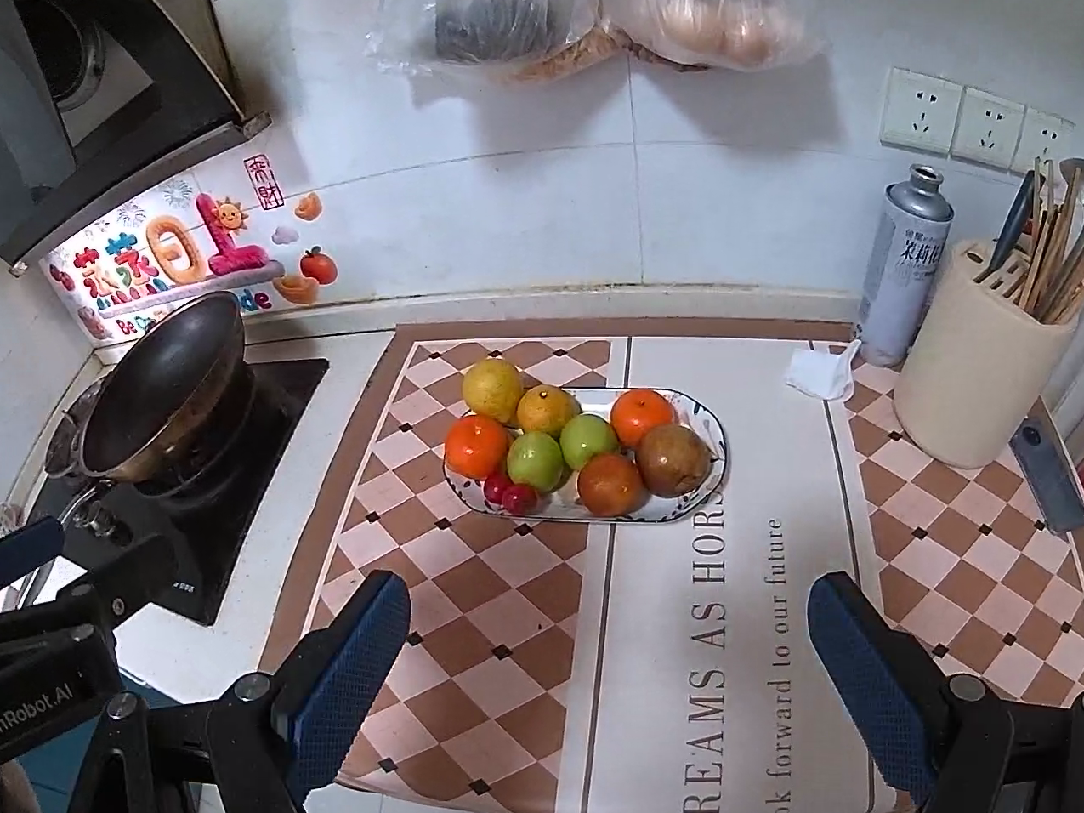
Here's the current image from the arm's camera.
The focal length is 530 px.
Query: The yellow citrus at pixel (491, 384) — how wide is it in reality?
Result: 6.0 cm.
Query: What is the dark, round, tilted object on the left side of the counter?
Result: It is a wok resting on the stove.
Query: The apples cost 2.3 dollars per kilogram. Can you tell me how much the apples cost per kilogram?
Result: 2.3 dollars
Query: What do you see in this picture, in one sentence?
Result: A kitchen counter with a plate of colorful fruit between a stove and a utensil container, seen past black and blue gripper fingers.
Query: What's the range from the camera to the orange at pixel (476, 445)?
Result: 47.3 cm.
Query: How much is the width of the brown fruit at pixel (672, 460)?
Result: 6.2 cm.
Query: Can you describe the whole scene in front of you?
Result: I see a kitchen counter covered with a brown and cream checkered mat, with a plate of mixed fruit in the middle. A stove with a wok is on the left, and a tall metal can and a container of utensils are on the right. Plastic bags hang against the white wall at the back, and gripper fingers show at the bottom.
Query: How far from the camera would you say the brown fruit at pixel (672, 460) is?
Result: 43.7 cm.
